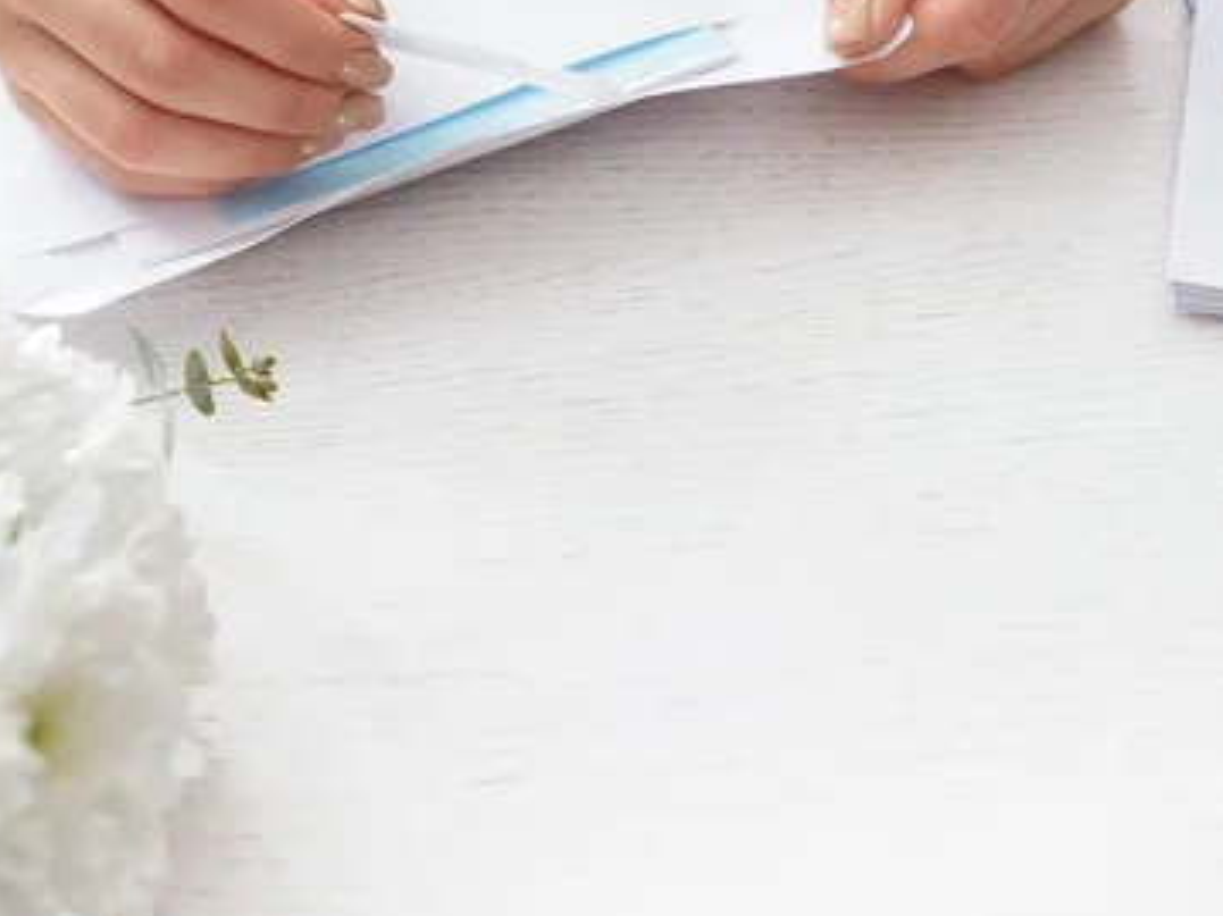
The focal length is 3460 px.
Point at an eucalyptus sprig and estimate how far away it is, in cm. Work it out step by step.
Pixel: (202, 379)
Endpoints: (144, 383), (274, 376)
Size in pixels = √((274 − 144)² + (383 − 376)²) = 130 px
True size ≈ 2.7 cm
Distance = focal length × true size ÷ size in pixels = 3460 × 2.7 ÷ 130 = 71.9 cm
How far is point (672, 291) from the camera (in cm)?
81.5
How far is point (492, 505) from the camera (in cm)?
77.1
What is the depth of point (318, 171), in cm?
82.9
